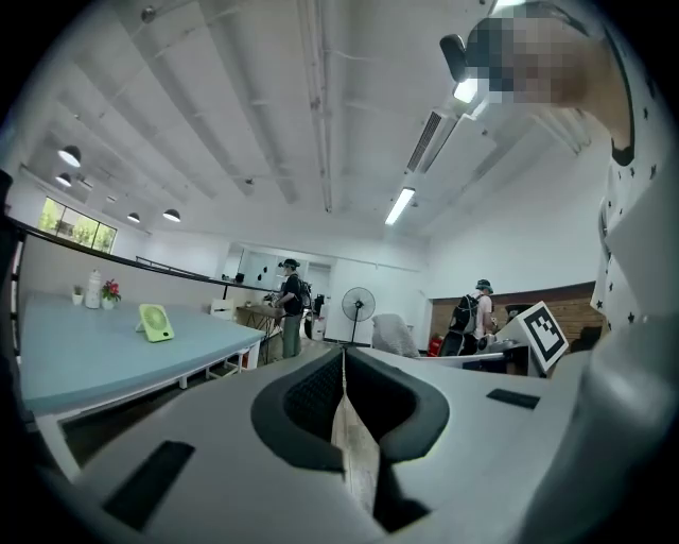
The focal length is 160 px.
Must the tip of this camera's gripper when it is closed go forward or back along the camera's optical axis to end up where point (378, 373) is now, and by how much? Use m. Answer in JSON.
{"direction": "back", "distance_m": 0.037}

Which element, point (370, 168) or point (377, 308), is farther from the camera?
point (377, 308)

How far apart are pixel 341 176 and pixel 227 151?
269.0cm

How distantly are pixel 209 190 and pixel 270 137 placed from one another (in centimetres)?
322.1

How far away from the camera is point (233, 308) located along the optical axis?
69.07 inches

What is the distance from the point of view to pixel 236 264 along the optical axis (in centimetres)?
506.3

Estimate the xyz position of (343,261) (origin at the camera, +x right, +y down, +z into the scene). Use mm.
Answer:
(62, -199, 4237)

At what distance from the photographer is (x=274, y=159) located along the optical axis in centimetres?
289.5

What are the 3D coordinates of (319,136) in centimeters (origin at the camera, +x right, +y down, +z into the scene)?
(-32.5, -205.7, 205.1)

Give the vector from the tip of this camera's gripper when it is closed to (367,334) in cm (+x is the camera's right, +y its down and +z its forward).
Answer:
(62.3, 147.7, 348.8)

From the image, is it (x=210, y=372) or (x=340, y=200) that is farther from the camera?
(x=340, y=200)

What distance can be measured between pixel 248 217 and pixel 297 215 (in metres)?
1.551

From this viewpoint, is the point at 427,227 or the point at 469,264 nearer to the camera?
the point at 469,264

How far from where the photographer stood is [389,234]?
171.36 inches

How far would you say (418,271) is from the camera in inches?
162.90

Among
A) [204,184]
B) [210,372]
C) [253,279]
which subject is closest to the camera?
[210,372]

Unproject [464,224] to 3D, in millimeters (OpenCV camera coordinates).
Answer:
(2591, -940, 2820)

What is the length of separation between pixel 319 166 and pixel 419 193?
2105 millimetres

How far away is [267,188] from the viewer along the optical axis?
3985mm

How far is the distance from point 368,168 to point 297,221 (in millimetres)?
2534

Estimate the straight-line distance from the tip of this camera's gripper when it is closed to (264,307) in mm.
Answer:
2642

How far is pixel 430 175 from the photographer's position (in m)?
2.457

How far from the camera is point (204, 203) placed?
430.2 centimetres

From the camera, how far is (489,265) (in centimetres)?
208.6

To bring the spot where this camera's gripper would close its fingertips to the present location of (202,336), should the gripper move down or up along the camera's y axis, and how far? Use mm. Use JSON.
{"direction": "down", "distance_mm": 282}

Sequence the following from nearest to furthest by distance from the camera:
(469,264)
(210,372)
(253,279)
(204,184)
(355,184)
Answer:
(210,372)
(469,264)
(355,184)
(204,184)
(253,279)

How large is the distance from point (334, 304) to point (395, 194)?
115.79 inches
